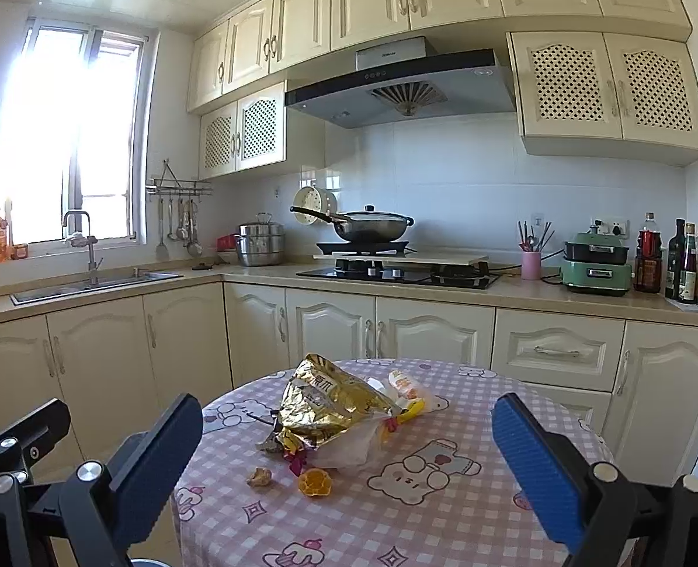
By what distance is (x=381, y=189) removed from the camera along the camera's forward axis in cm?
177.5

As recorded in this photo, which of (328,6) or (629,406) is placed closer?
(629,406)

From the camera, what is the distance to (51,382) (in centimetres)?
93.3

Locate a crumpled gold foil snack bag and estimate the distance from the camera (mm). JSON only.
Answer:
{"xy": [333, 407], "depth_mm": 349}

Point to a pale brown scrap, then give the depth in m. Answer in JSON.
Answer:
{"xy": [260, 477], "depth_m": 0.339}

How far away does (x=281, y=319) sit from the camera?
147.2 cm

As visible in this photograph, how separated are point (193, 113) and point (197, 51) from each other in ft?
1.481

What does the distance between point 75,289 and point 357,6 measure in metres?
1.751

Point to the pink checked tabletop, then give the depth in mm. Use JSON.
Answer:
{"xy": [406, 545], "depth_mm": 255}

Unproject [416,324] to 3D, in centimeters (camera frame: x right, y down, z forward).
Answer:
(21.9, 13.1, 114.9)

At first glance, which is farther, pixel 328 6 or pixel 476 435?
pixel 328 6

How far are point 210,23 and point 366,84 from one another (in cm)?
140.9

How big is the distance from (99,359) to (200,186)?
133.3cm

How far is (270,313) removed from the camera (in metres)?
1.501

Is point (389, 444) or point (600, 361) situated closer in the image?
point (389, 444)

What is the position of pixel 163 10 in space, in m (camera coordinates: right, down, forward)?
(-1.084, -1.619, 1.455)

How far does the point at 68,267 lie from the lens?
1.408m

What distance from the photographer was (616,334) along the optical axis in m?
0.810

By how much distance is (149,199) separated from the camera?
1817 mm

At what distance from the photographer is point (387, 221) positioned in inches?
57.28
